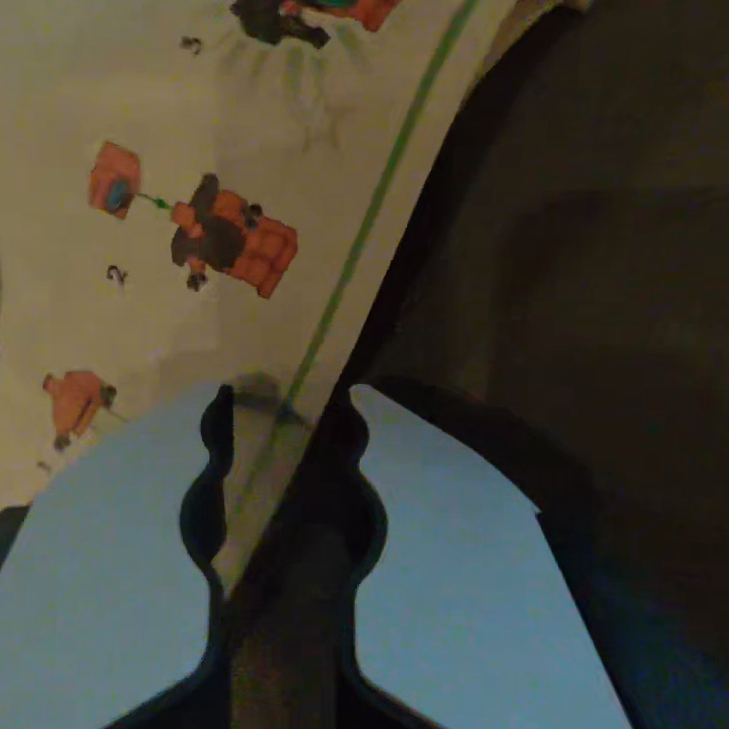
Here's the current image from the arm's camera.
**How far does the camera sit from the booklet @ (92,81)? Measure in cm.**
15.8 cm

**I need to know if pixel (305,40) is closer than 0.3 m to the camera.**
yes

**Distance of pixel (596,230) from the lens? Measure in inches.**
5.8 in

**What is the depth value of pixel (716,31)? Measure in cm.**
15.0 cm

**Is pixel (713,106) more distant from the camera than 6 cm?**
yes

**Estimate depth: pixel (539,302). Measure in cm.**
14.6 cm

